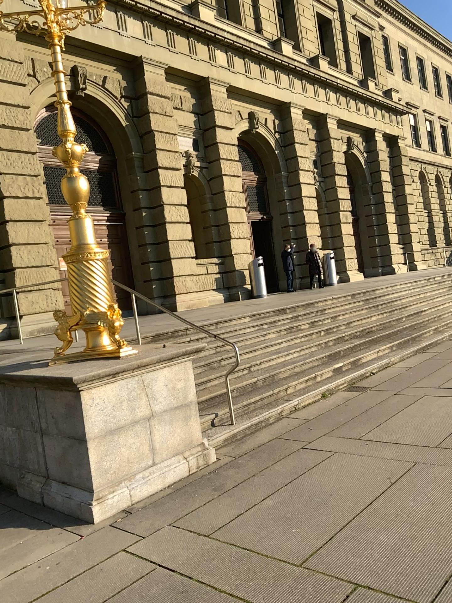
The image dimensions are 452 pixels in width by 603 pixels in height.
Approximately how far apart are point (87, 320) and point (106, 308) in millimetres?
212

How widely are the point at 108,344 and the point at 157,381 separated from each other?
1.97ft

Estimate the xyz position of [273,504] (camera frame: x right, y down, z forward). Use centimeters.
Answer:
(35, 152, 366)

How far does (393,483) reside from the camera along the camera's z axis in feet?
12.2

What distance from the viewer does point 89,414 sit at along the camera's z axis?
3936 mm

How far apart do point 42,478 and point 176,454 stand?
3.91 ft

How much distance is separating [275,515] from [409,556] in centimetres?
97

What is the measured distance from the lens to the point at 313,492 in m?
3.76

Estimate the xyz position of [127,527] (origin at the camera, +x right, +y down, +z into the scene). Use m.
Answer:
(-0.71, 1.70, 3.67)

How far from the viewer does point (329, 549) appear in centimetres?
294

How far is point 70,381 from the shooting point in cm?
401

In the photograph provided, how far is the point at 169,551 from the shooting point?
126 inches

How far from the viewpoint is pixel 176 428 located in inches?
181

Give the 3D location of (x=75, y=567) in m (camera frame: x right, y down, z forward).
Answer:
(-0.94, 1.72, 3.16)

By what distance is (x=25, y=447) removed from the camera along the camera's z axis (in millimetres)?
4500

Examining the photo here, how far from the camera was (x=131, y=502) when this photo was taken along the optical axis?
4.11m
